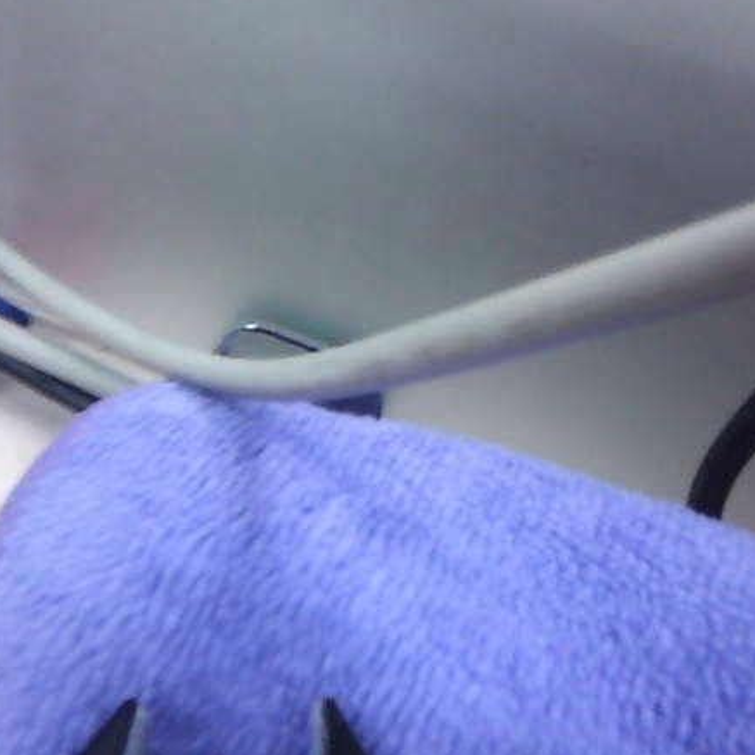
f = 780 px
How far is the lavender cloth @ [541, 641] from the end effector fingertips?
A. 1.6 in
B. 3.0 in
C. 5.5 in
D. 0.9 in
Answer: A
